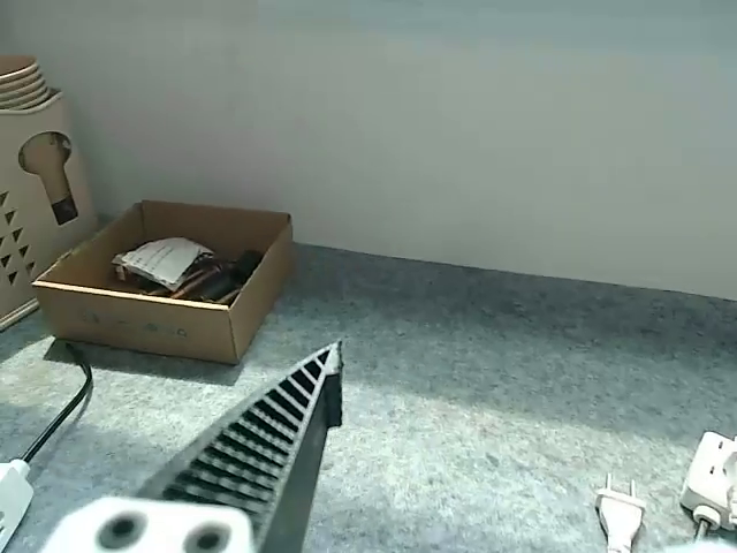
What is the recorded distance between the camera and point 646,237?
0.45 meters

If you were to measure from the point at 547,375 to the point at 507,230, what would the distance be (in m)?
0.15

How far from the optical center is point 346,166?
472mm

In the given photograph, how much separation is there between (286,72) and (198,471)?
1.339 ft

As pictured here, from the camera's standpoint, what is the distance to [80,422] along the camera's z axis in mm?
326

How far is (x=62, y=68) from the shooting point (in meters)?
0.48

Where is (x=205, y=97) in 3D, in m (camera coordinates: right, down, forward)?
(-0.145, -0.161, 0.467)

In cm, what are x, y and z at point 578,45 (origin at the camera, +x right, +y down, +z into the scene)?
(15.4, -16.9, 38.2)

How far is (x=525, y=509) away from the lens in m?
0.28

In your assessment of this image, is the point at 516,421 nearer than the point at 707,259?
Yes

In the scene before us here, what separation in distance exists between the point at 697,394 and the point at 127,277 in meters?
0.44

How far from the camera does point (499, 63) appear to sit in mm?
400

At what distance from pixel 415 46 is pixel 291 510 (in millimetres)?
387

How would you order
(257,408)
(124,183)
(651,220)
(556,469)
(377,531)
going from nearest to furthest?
(257,408) → (377,531) → (556,469) → (651,220) → (124,183)

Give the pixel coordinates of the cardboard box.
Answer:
(161, 294)

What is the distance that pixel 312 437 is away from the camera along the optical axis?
0.11 meters

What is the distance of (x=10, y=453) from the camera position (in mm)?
304

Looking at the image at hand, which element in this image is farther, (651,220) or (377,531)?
(651,220)
